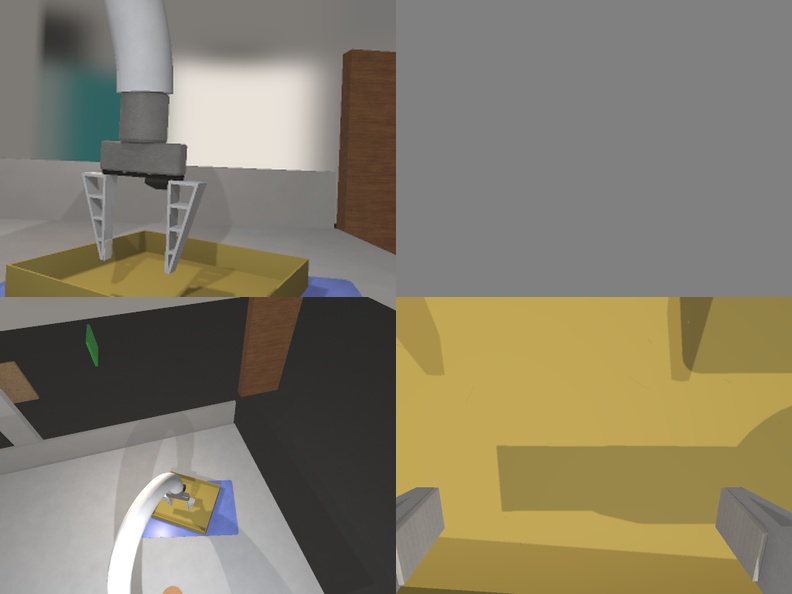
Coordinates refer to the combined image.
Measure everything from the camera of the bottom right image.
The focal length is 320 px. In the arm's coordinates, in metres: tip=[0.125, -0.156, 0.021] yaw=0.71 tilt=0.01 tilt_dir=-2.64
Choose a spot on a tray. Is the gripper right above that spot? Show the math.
Tray: pixel (590, 438)
Spot straight below the gripper: (583, 458)
Offset right in the picture: about 0.003 m
Offset up in the picture: about 0.009 m
Picture right, in the arm's axes = (cos(yaw), sin(yaw)) = (cos(0.71), sin(0.71)) = (0.758, 0.652)
Picture up, in the arm's axes = (-sin(yaw), cos(yaw)) = (-0.652, 0.758)
Move = offset right * picture right + offset up * picture up = 0.003 * (0.758, 0.652) + 0.009 * (-0.652, 0.758) = (-0.004, 0.009) m
Target = tip + move = (0.125, -0.156) + (-0.004, 0.009) = (0.121, -0.147) m
Distance to move = sqrt((-0.004)^2 + 0.009^2) = 0.010 m
Lined up (within 0.02 m)? 0.010 < 0.02, so yes
